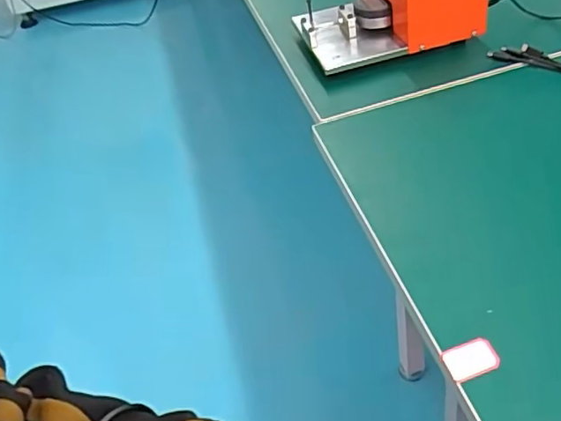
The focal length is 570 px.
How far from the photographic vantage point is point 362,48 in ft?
2.228

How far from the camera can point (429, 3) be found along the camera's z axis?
2.014 ft

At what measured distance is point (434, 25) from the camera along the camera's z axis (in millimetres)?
635

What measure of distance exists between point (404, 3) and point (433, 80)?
10.1 cm

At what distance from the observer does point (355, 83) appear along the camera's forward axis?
0.647m

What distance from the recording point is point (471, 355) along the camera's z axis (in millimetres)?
388

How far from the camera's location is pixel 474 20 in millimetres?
627

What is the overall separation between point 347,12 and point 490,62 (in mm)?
185

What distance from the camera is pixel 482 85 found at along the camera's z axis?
0.613 meters

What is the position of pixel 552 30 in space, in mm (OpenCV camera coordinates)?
(352, -233, 681)

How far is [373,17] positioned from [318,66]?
0.300ft

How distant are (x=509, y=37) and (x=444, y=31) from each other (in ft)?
0.366

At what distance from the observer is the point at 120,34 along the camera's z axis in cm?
271.7

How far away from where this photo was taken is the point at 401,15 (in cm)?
65.8

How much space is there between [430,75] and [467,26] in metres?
0.076

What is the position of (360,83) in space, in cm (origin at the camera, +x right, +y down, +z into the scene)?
(9.4, -14.9, 64.3)

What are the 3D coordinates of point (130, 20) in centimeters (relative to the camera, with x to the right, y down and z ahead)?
(-68.6, -89.1, 268.0)
